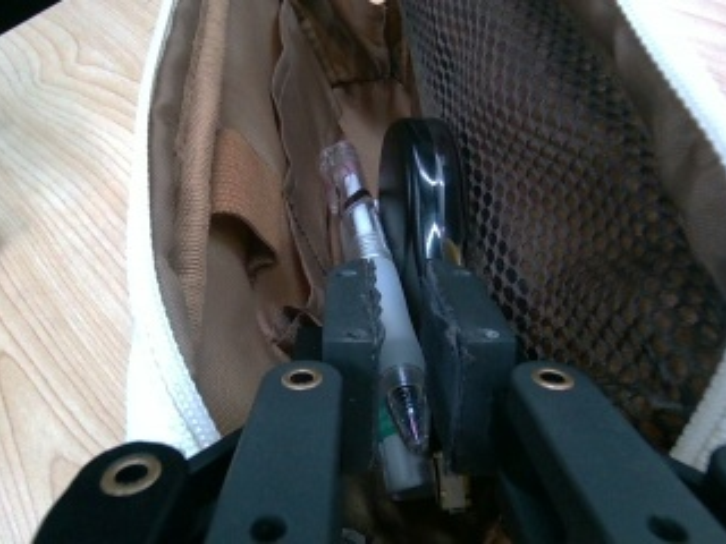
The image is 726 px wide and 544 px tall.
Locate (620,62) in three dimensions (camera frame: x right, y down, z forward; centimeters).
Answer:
(3.9, -3.2, 7.5)

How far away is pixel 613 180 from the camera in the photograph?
9.4 cm

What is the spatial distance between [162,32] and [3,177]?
222 millimetres

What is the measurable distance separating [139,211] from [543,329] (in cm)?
8.3

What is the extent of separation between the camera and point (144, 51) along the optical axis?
306mm

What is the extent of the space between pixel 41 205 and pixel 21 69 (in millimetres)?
142

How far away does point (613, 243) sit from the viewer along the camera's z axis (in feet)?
0.303

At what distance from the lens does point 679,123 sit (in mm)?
63

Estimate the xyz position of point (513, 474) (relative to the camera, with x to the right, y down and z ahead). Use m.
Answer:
(0.022, 0.030, 0.072)

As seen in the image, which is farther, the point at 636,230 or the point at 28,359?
the point at 28,359

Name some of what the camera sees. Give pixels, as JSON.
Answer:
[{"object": "clear pen", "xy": [384, 295]}]

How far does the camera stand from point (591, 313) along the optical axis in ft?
0.315

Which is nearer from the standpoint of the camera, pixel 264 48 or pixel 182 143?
pixel 182 143

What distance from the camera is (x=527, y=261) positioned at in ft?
0.380

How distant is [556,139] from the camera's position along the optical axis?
109 mm

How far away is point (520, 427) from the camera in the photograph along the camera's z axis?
66mm

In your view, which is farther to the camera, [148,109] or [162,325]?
[148,109]

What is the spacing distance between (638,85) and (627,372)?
0.045 meters
